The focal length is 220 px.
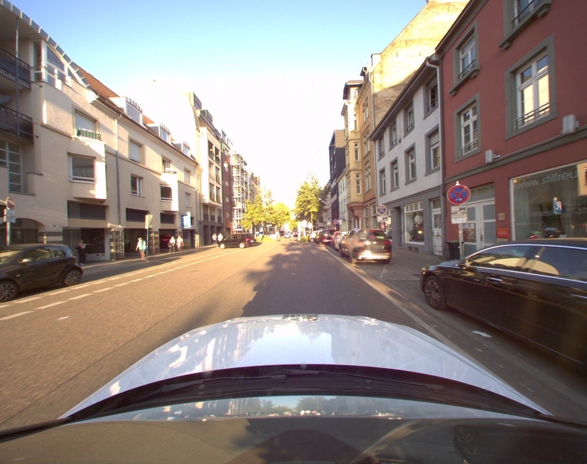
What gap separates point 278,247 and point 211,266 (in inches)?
470

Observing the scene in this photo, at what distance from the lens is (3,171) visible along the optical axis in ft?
31.8

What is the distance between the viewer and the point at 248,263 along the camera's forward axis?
11.4 metres

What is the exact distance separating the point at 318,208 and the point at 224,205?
16105 mm

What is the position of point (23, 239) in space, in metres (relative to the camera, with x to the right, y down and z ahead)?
(-14.39, 0.44, 11.51)

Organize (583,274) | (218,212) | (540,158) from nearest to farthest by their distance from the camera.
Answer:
1. (583,274)
2. (540,158)
3. (218,212)

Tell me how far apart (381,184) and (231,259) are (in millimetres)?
13641

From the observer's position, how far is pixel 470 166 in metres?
8.85

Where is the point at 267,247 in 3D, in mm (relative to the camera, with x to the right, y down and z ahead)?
(-3019, 1723, 22073)

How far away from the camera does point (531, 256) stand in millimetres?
2612

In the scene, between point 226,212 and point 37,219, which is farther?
point 226,212

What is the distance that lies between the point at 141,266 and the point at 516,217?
57.9 ft

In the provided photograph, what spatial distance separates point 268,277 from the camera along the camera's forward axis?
7.71m

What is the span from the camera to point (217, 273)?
28.2 ft

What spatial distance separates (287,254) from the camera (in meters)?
14.8

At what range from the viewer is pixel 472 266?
11.6 feet

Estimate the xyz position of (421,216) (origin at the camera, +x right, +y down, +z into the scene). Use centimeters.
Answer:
(758, -86, 1344)

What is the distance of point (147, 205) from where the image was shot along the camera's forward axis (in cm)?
1874

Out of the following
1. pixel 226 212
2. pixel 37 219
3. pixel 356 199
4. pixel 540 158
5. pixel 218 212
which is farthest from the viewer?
pixel 226 212

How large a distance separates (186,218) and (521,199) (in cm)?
2534

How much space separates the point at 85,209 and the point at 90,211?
1.37 ft

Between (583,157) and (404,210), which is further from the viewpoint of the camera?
(404,210)

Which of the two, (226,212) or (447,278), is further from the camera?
(226,212)
